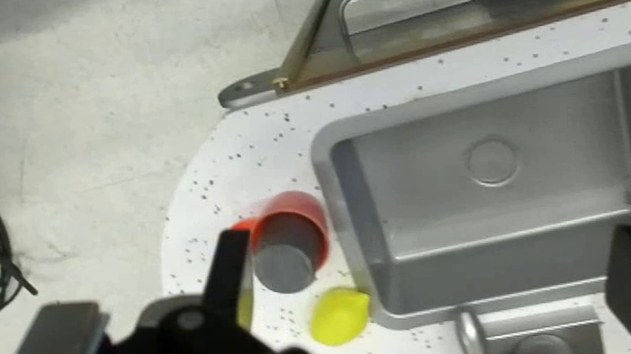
Depth to the drain seen at (491, 163), please. Give it in cm. A rough figure will do. Just the number. Answer: 53
Depth to the grey sink seen at (555, 167), please. Give it in cm. A rough figure will do. Just the number. Answer: 52
What's the as-the-crow-flies distance from the drain seen at (491, 163) to the grey sink seen at (555, 167), in cm? A rough figure will do. Just the number. Answer: 5
Please compute the straight-line distance between pixel (489, 336) and the lemon seen at (339, 317). Give it in cm. A rough figure will do. Just the number. Answer: 12
